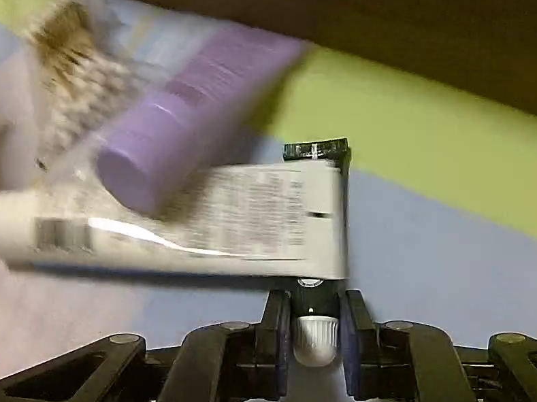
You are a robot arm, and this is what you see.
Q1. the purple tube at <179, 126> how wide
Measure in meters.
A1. Approximately 0.032 meters.

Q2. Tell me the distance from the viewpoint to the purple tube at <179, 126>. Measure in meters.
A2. That's 0.175 meters.

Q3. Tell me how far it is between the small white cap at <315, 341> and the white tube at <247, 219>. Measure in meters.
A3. About 0.056 meters, straight-line.

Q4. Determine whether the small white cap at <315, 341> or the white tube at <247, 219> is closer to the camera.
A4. That's the small white cap.

